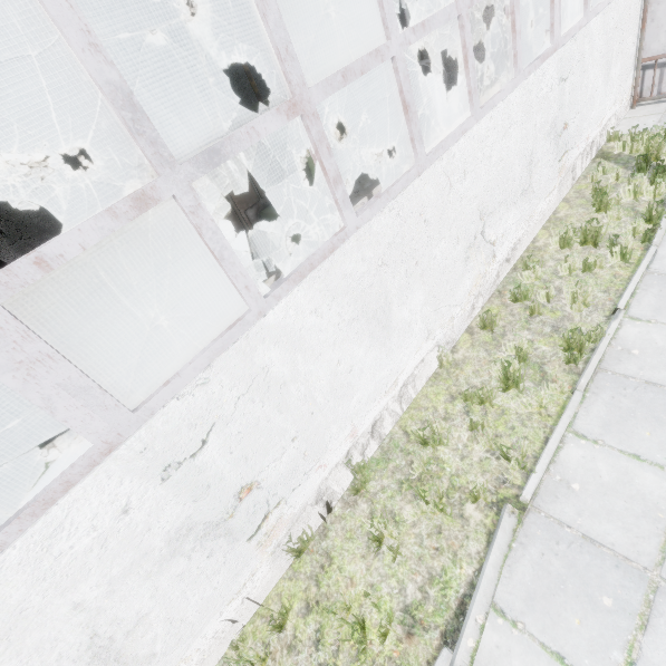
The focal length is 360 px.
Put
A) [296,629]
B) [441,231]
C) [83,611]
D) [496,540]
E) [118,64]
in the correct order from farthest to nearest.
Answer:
[118,64] → [441,231] → [296,629] → [496,540] → [83,611]

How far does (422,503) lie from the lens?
3.95 metres

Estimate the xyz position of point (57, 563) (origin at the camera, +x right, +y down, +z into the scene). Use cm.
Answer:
(-189, 157, 248)

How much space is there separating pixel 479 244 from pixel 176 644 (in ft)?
19.5

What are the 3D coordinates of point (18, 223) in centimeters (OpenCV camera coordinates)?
(-1350, -471, 1516)

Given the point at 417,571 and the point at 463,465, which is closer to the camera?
the point at 417,571

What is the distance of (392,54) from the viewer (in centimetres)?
337

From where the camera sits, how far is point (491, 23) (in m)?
13.1

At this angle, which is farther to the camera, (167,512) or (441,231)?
(441,231)

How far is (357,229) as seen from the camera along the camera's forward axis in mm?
3644

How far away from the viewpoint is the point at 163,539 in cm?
300

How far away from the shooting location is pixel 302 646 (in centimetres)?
363

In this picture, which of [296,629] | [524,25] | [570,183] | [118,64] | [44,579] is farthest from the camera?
[118,64]

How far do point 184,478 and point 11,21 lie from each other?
10.9 metres

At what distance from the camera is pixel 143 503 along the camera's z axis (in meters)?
2.80

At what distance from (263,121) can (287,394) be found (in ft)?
7.79

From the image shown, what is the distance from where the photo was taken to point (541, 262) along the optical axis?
6.22 meters

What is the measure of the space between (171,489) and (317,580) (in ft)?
7.01

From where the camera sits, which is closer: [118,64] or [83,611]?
[83,611]

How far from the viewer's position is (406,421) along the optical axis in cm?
500

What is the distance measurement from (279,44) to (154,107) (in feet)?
63.0

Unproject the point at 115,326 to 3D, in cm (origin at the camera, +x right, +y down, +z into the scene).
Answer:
(-687, -23, 1125)

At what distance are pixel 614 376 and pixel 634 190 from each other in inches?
166
